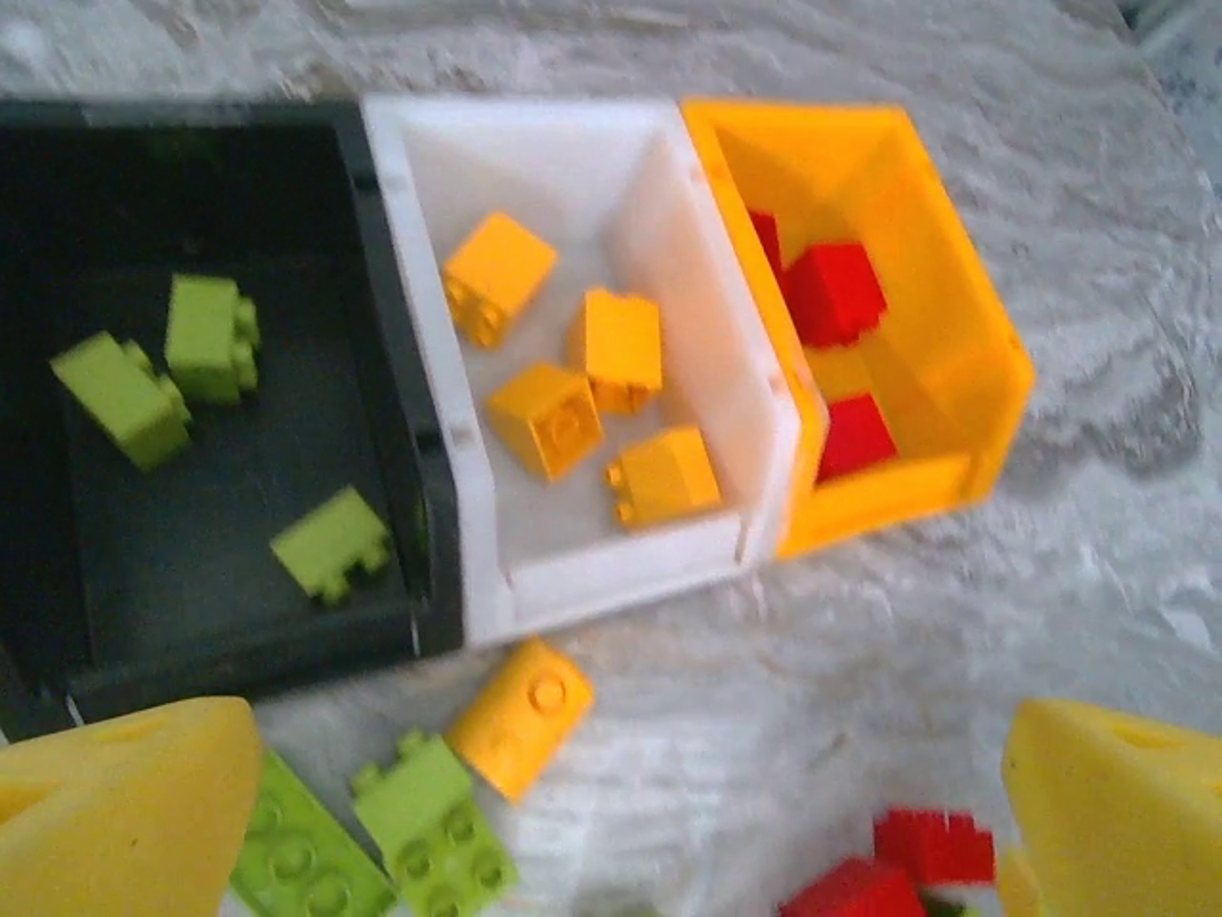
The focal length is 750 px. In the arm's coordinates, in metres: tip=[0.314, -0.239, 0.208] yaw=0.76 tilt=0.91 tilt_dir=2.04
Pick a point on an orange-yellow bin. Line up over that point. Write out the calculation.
Orange-yellow bin: at (837, 172)
Where the gripper would land: (457, 766)
Error right in the picture ~ 0.153 m
Error up in the picture ~ 0.263 m
Picture right, in the arm's axes = (cos(yaw), sin(yaw)) = (cos(0.76), sin(0.76)) = (0.725, 0.689)
Picture up, in the arm's axes = (-sin(yaw), cos(yaw)) = (-0.689, 0.725)
Move = error right * picture right + error up * picture up = 0.153 * (0.725, 0.689) + 0.263 * (-0.689, 0.725) = (-0.070, 0.296) m
New position = tip + move = (0.314, -0.239) + (-0.070, 0.296) = (0.244, 0.057) m
Length of the move = sqrt((-0.070)**2 + 0.296**2) = 0.304 m
Already lined up (within 0.02 m)? 0.304 >= 0.02, so no
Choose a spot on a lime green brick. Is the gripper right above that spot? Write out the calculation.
Lime green brick: at (138, 405)
Where the gripper would land: (457, 766)
Error right in the picture ~ -0.109 m
Error up in the picture ~ 0.104 m
Picture right, in the arm's axes = (cos(yaw), sin(yaw)) = (cos(0.76), sin(0.76)) = (0.725, 0.689)
Picture up, in the arm's axes = (-sin(yaw), cos(yaw)) = (-0.689, 0.725)
Move = error right * picture right + error up * picture up = -0.109 * (0.725, 0.689) + 0.104 * (-0.689, 0.725) = (-0.151, 0.000) m
New position = tip + move = (0.314, -0.239) + (-0.151, 0.000) = (0.163, -0.239) m
Length of the move = sqrt((-0.151)**2 + 0.000**2) = 0.151 m
Lined up (within 0.02 m)? 0.151 >= 0.02, so no
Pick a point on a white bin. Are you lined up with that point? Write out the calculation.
White bin: at (600, 176)
Where the gripper would land: (457, 766)
Error right in the picture ~ 0.035 m
Error up in the picture ~ 0.224 m
Picture right, in the arm's axes = (cos(yaw), sin(yaw)) = (cos(0.76), sin(0.76)) = (0.725, 0.689)
Picture up, in the arm's axes = (-sin(yaw), cos(yaw)) = (-0.689, 0.725)
Move = error right * picture right + error up * picture up = 0.035 * (0.725, 0.689) + 0.224 * (-0.689, 0.725) = (-0.129, 0.187) m
New position = tip + move = (0.314, -0.239) + (-0.129, 0.187) = (0.185, -0.052) m
Length of the move = sqrt((-0.129)**2 + 0.187**2) = 0.227 m
Lined up (within 0.02 m)? 0.227 >= 0.02, so no
